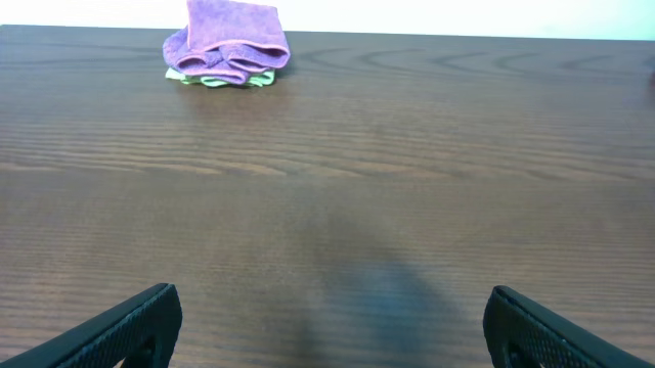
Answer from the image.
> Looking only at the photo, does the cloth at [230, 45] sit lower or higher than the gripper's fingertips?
higher
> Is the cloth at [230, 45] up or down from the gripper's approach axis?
up
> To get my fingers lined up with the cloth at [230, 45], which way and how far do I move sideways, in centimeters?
left: 11.8 centimeters
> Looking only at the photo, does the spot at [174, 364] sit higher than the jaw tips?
no
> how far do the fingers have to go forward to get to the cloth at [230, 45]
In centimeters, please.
35.5 centimeters
